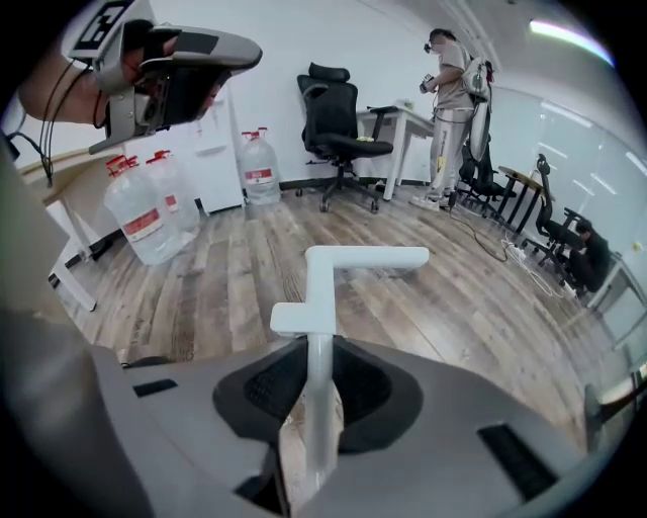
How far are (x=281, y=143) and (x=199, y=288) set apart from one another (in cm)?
125.0

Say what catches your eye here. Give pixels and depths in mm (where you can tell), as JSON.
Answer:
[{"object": "handle", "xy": [320, 286]}, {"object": "office chair", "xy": [340, 121], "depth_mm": 934}]

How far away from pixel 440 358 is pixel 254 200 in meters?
1.311

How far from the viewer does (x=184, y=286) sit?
0.459m

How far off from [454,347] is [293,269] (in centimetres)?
58.0

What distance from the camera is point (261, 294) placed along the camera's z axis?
462 millimetres

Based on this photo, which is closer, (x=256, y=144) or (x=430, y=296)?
(x=430, y=296)

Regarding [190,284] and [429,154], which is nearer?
[190,284]

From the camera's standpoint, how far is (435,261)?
24.23 inches

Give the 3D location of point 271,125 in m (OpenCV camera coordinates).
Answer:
(-0.404, -1.088, 0.938)

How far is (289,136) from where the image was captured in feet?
3.432

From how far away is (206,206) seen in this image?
893 mm

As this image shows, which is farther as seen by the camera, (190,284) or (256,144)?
(256,144)

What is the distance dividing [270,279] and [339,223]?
518mm

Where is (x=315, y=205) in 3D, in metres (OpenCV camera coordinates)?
(-0.046, -0.403, 1.035)

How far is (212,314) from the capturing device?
1.295ft

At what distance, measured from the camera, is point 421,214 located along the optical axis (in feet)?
3.405

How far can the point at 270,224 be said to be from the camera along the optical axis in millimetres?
815
